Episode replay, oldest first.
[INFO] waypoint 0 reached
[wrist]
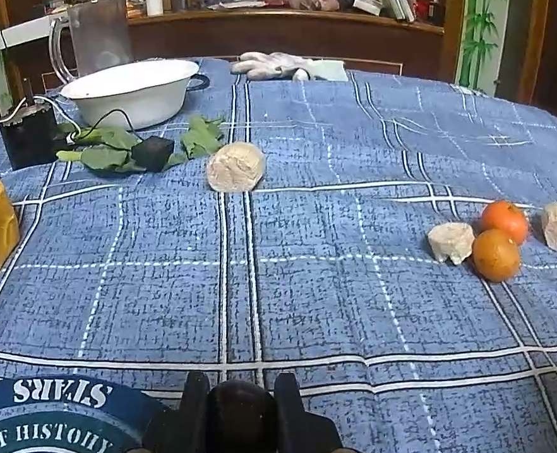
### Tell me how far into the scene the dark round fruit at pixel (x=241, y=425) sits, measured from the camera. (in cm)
9.5

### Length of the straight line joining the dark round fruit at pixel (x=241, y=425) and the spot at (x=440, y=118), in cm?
45.0

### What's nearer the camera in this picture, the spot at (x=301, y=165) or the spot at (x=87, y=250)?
spot at (x=87, y=250)

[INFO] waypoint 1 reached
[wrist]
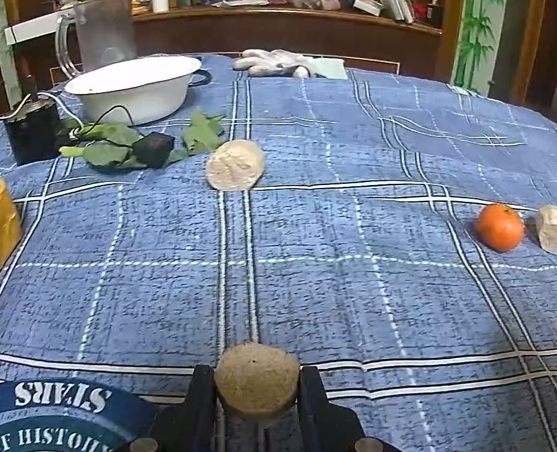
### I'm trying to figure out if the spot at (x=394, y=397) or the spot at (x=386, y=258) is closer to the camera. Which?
spot at (x=394, y=397)

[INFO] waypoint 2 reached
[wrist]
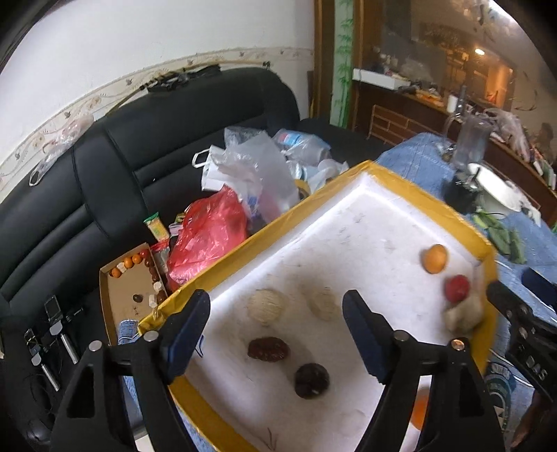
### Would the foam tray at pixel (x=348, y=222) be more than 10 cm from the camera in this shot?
Yes

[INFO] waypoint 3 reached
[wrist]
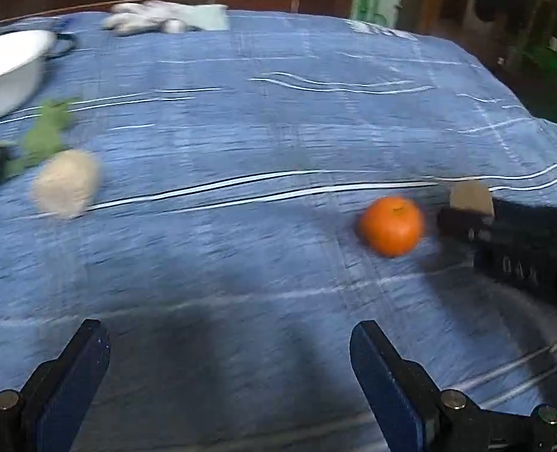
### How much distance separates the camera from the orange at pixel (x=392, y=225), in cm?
19.6

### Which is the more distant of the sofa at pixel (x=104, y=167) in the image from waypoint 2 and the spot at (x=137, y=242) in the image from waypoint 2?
spot at (x=137, y=242) in the image from waypoint 2

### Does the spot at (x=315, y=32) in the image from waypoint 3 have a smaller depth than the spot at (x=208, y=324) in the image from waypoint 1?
No

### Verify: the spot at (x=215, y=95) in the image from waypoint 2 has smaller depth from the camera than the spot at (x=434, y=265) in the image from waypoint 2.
No

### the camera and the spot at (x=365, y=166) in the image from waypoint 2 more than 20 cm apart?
Yes

